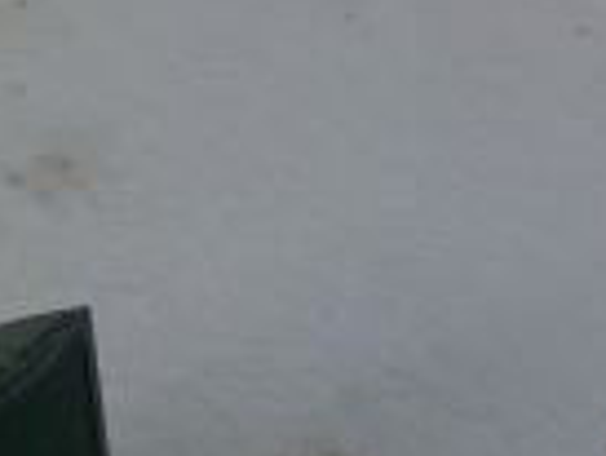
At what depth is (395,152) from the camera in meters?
0.175

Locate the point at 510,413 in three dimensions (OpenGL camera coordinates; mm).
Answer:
(33, -29, -146)

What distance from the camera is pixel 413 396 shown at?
0.148 meters

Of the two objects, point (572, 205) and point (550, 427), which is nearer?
point (550, 427)

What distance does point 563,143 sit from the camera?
0.577ft

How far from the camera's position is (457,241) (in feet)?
0.539

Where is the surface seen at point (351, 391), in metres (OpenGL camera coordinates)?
(0.008, -0.025, -0.149)

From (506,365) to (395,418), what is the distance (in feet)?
0.066

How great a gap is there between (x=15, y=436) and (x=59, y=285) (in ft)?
0.267

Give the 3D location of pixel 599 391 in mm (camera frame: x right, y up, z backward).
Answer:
(48, -26, -148)

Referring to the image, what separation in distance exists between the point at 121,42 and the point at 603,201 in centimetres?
9.4

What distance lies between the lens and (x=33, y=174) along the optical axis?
17.3 centimetres

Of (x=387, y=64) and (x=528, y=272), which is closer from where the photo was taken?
(x=528, y=272)

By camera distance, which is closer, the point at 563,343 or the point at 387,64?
the point at 563,343

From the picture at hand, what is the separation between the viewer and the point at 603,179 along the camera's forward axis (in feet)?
0.561

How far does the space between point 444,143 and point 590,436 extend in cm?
6.1

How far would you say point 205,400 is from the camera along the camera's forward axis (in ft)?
0.489

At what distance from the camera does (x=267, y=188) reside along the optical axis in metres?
0.171

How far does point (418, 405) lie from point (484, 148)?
0.174 feet

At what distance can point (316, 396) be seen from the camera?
0.488 feet

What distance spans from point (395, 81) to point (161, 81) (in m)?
0.043
